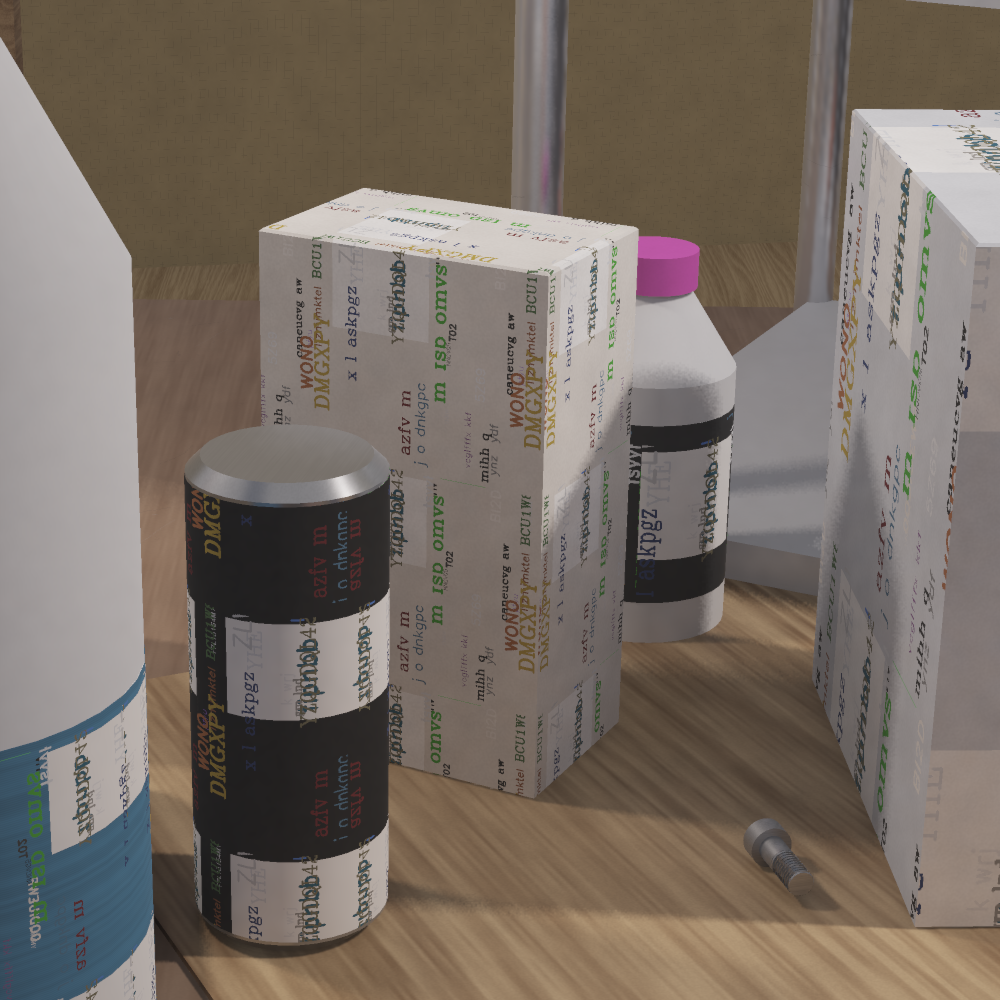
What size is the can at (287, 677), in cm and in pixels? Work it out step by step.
Real size ≈ 14.0 cm
Endpoints: (287, 425), (287, 950)
Size in pixels = 950 - 425 = 525 px
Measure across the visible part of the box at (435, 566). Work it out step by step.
Real size ≈ 17.6 cm
Endpoints: (427, 771), (450, 200)
Size in pixels = sqrt((450 - 427)^2 + (771 - 200)^2) = 571 px
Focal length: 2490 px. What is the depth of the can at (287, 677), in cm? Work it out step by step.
Depth = focal length * real size / size in pixels = 2490 * 14.0 / 525 = 66.4 cm
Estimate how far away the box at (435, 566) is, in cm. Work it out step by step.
Depth = focal length * real size / size in pixels = 2490 * 17.6 / 571 = 76.7 cm
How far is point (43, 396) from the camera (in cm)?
42.2
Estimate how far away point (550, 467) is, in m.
0.718
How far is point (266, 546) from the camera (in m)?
0.623
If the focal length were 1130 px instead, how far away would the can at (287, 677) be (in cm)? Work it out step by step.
Depth = focal length * real size / size in pixels = 1130 * 14.0 / 525 = 30.1 cm
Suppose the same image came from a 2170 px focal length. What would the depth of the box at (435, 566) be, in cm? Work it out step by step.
Depth = focal length * real size / size in pixels = 2170 * 17.6 / 571 = 66.9 cm
